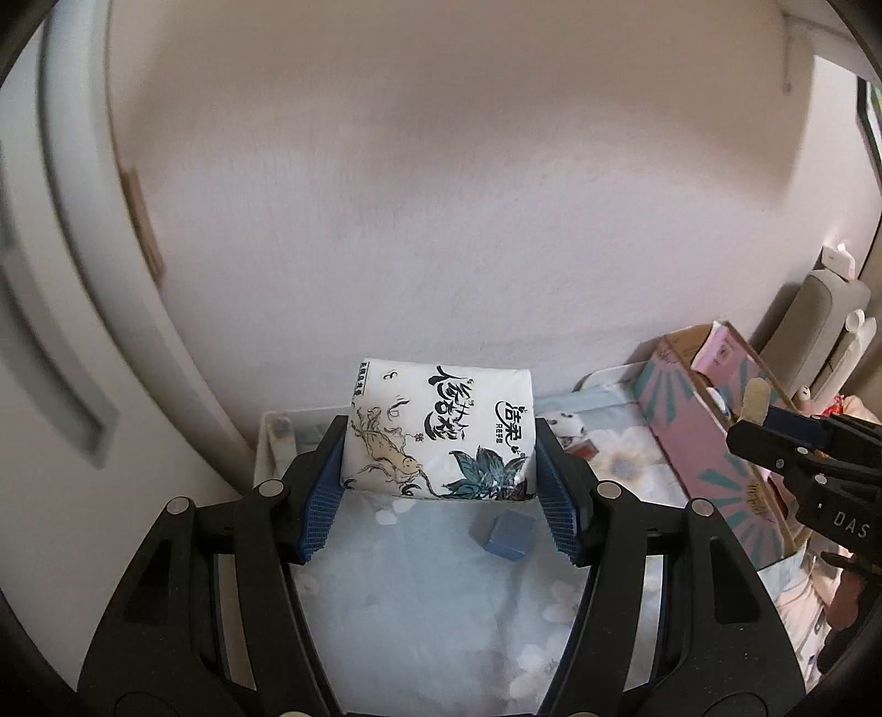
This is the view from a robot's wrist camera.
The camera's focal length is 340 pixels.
Would you mind estimating how wide the white tissue pack is?
About 6 centimeters.

Checking: how far is the flowered cloth at 441,595 from the blue cube at 509,537?
I'd say 9 centimeters.

Is the spotted white cloth at 573,425 or the white tissue pack the nearer one?
Closer: the white tissue pack

